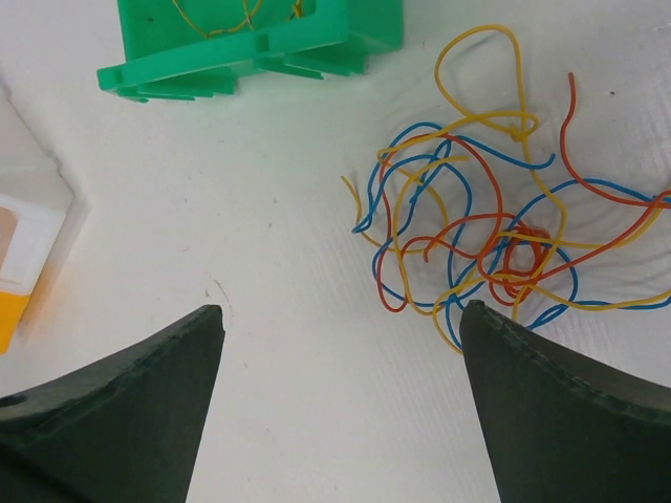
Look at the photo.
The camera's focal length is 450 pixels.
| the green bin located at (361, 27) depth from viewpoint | 6.9 in |
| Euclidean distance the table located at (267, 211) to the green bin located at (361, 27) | 5.7 in |
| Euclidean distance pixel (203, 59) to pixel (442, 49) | 4.4 in |
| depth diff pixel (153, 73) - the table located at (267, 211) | -3.4 in |
